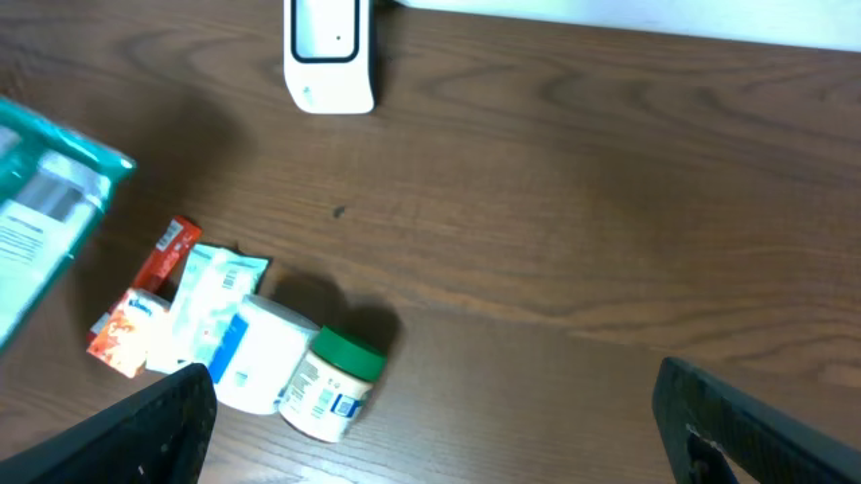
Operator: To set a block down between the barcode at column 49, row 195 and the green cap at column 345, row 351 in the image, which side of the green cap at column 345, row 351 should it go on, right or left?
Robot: left
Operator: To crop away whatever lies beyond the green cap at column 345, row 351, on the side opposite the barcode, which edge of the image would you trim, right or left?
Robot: right
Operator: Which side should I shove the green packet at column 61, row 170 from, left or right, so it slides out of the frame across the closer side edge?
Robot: right
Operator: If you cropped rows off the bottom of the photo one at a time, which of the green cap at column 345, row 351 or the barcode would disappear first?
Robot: the green cap
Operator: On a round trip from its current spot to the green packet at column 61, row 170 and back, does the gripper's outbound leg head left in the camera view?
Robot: yes
